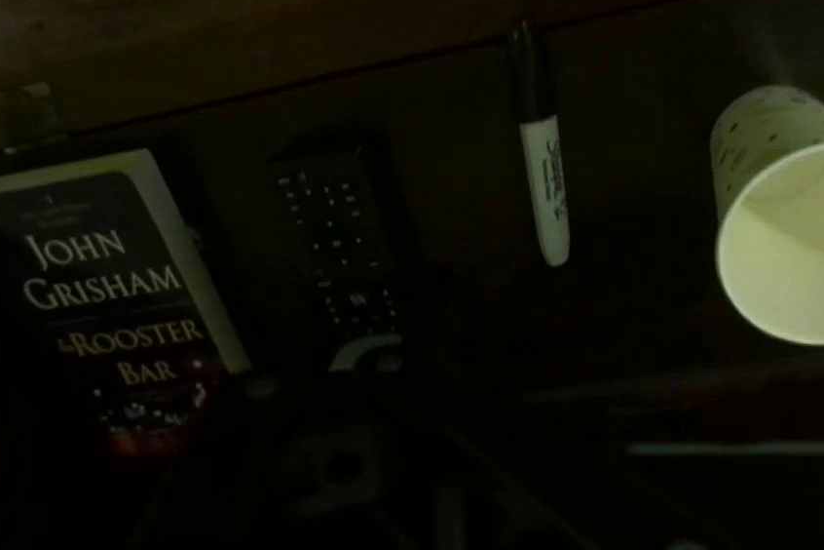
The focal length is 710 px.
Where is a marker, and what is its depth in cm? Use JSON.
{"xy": [535, 88], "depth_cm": 35.3}
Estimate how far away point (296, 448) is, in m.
0.102
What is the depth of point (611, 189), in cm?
39.1
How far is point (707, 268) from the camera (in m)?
0.408
